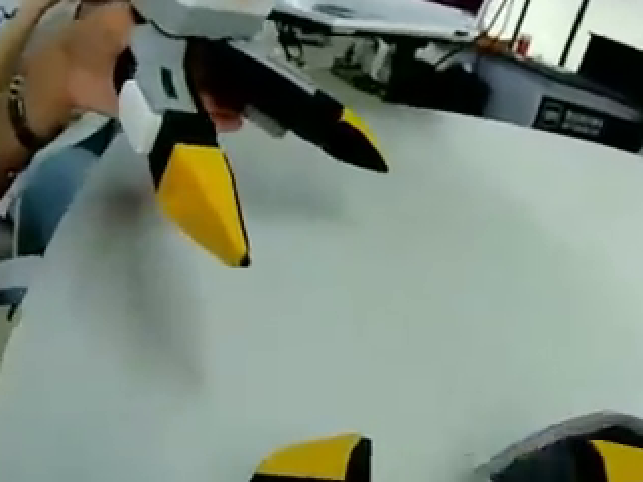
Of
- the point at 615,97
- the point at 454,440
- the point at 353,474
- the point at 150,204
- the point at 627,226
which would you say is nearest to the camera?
the point at 353,474

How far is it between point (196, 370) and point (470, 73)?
253.3 cm

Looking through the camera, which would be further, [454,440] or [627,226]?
[627,226]

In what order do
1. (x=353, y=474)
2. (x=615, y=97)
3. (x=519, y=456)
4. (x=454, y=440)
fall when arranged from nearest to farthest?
(x=353, y=474)
(x=519, y=456)
(x=454, y=440)
(x=615, y=97)

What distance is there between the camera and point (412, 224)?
0.305m

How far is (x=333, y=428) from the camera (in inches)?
6.25

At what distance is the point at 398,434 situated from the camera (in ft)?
0.520

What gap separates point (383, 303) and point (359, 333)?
2.9cm

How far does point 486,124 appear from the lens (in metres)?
0.606

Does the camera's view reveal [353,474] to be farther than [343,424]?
No

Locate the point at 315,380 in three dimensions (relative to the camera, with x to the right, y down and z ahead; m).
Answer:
(-0.005, 0.059, 0.179)

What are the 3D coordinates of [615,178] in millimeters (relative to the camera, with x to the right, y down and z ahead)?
(423, -97, 511)

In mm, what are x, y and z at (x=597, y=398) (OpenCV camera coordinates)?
(137, 84, 175)

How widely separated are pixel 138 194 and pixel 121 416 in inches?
6.98

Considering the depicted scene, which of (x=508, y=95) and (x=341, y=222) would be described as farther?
(x=508, y=95)

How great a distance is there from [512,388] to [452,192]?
0.721 ft

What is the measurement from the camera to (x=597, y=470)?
0.073 meters

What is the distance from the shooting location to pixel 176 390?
0.164 meters

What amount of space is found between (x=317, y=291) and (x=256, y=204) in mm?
95

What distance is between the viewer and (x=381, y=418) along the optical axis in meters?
0.165

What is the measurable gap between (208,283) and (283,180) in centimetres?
13.5

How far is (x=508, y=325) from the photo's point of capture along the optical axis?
0.221m

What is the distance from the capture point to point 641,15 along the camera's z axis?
2655 millimetres
